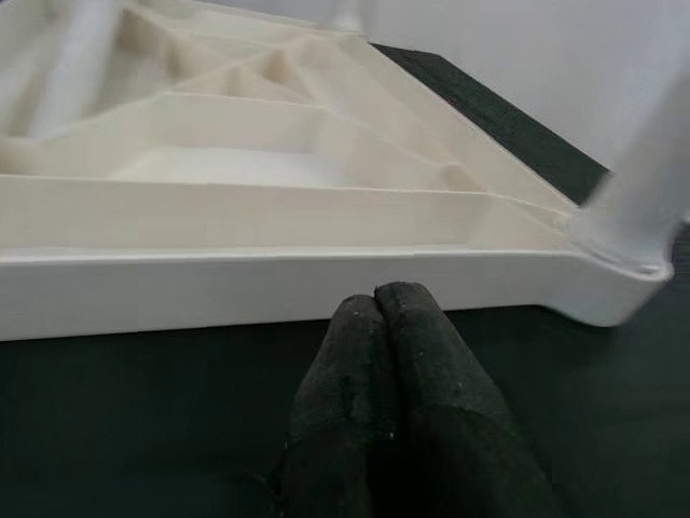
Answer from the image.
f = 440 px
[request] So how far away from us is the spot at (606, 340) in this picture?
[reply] 23.1 cm
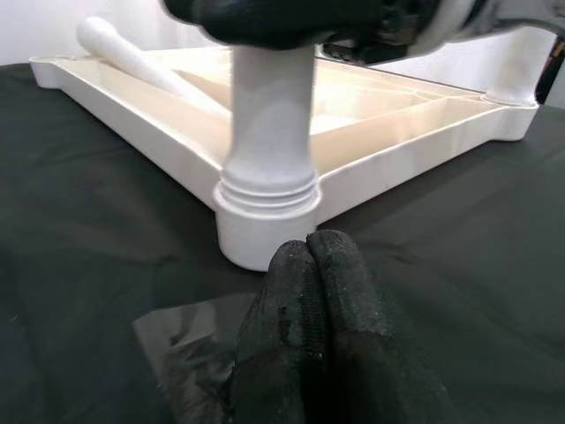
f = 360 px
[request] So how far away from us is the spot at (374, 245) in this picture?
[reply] 22.4 cm
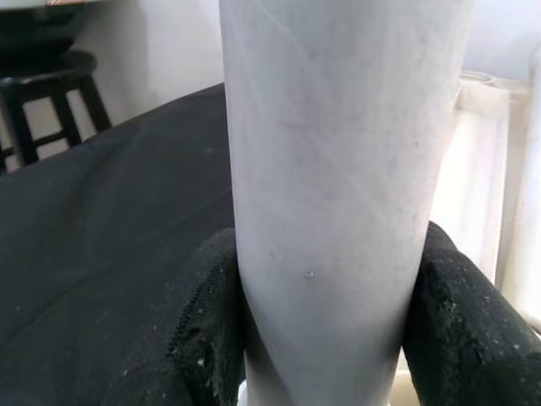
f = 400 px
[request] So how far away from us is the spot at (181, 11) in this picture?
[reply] 80.6 cm
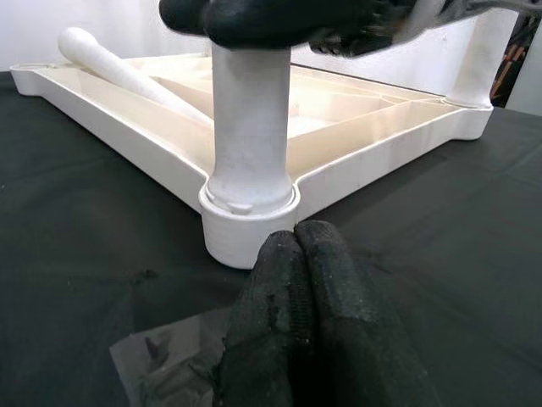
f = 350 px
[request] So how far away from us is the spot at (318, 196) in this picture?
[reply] 23.9 cm
